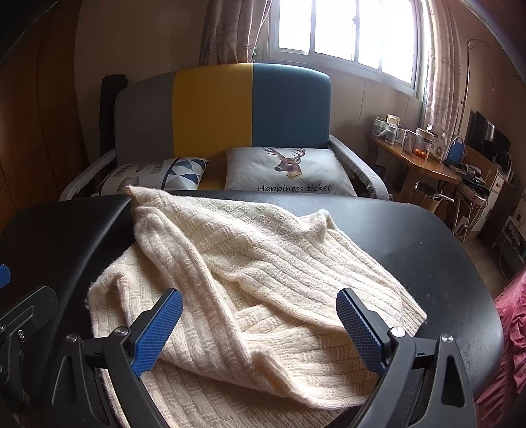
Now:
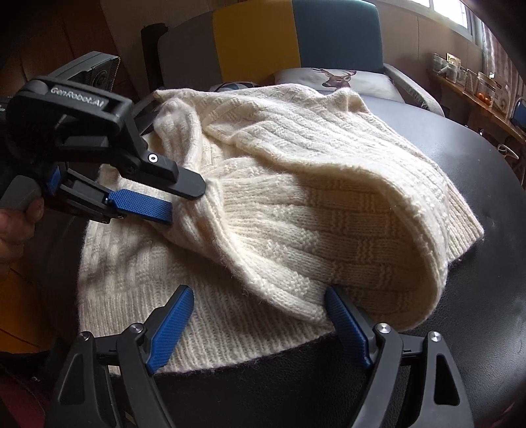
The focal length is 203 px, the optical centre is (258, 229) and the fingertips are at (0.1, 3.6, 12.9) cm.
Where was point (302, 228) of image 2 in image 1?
[322, 363]
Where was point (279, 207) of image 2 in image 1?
[306, 354]
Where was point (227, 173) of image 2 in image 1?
[251, 325]
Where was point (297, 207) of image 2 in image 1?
[316, 351]
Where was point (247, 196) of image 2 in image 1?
[281, 349]
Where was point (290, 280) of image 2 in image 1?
[326, 393]
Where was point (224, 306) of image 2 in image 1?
[285, 419]
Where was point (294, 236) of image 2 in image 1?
[320, 369]
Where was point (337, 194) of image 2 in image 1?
[337, 336]
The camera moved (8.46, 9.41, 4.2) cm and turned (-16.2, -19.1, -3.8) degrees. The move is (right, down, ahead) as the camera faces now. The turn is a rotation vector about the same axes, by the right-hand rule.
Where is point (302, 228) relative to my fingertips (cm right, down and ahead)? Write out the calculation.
In image 1: (322, 363)
Lens distortion: too large to triangulate
Depth: about 12.4 cm
Right of the camera = (x - centre x) * depth / focal length = (302 - 258) * 12.4 / 203 = 2.7 cm
Down from the camera = (y - centre y) * depth / focal length = (228 - 229) * 12.4 / 203 = -0.1 cm
From the fingertips = (right, down, depth) - fingertips = (2.7, -0.1, 12.4) - (0.1, 3.6, 12.9) = (2.6, -3.7, -0.5) cm
Is that point where the fingertips would close? no
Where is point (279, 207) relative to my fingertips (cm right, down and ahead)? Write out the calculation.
In image 1: (306, 354)
Lens distortion: too large to triangulate
Depth: about 13.2 cm
Right of the camera = (x - centre x) * depth / focal length = (279 - 258) * 13.2 / 203 = 1.4 cm
Down from the camera = (y - centre y) * depth / focal length = (207 - 229) * 13.2 / 203 = -1.4 cm
From the fingertips = (right, down, depth) - fingertips = (1.4, -1.4, 13.2) - (0.1, 3.6, 12.9) = (1.3, -5.0, 0.3) cm
Is that point where the fingertips would close? no
